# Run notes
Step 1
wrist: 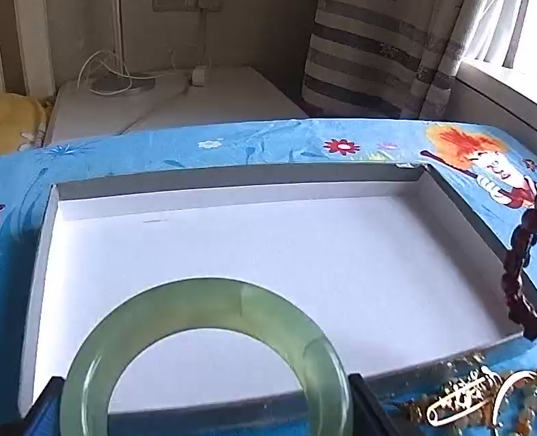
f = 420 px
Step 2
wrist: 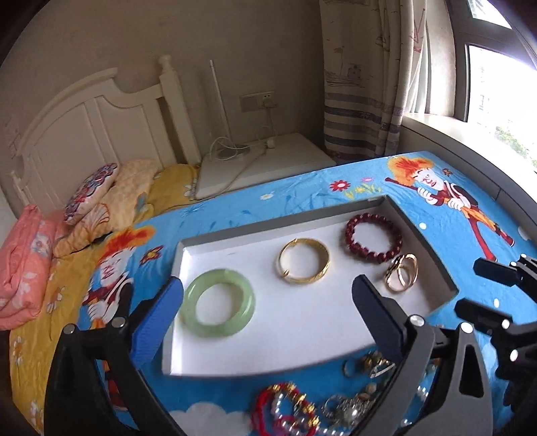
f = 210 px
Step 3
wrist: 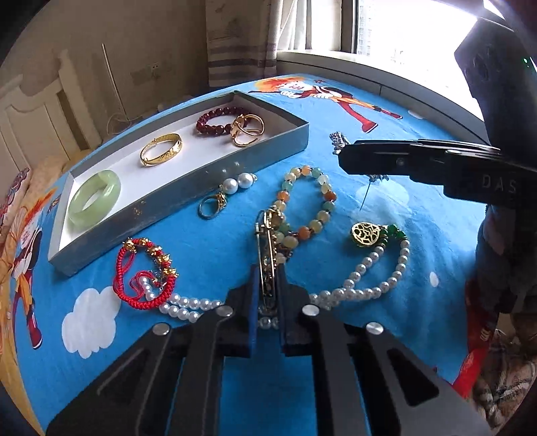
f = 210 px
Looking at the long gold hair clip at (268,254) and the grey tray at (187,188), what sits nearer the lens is the long gold hair clip.
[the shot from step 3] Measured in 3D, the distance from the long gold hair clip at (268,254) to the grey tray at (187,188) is 87mm.
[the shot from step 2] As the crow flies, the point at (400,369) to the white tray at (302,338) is 143mm.
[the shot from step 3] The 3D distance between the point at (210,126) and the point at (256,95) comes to 166mm.
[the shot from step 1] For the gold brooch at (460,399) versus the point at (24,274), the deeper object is the point at (24,274).
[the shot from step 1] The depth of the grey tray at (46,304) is 195mm.
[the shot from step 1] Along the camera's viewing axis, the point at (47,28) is 847mm out.
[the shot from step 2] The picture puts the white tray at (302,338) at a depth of 169mm.
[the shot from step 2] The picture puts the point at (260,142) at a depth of 967mm.
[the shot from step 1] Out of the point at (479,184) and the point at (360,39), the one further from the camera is the point at (360,39).
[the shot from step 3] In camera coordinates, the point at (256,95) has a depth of 346mm.
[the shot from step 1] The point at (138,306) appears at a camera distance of 108mm.
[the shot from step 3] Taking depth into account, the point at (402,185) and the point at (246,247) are 166mm apart.
